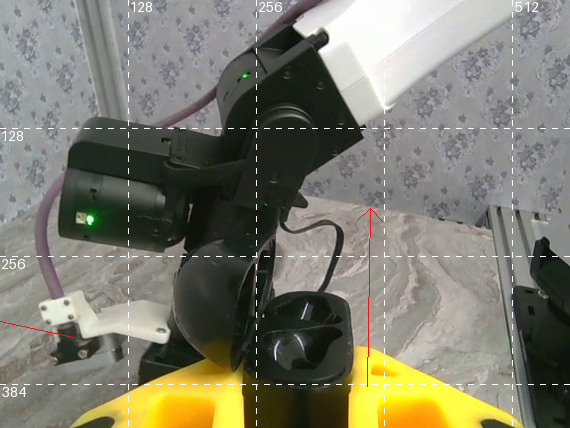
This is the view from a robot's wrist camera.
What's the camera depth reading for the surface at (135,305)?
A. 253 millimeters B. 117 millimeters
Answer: A
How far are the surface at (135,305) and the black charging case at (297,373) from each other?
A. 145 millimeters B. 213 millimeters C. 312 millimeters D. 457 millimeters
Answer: B
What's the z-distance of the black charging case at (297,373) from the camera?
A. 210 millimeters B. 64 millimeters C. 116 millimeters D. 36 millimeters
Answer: B
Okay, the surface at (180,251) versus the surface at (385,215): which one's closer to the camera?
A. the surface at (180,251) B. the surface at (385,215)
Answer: A
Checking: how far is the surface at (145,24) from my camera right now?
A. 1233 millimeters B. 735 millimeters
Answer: B
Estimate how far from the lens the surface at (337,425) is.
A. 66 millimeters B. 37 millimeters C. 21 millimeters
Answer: A
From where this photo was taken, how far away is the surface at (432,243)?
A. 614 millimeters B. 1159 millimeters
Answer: A
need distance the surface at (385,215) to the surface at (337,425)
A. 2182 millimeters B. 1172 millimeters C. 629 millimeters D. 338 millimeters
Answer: C
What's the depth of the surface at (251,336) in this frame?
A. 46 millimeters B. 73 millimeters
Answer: B
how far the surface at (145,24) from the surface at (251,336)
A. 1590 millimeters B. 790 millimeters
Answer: B
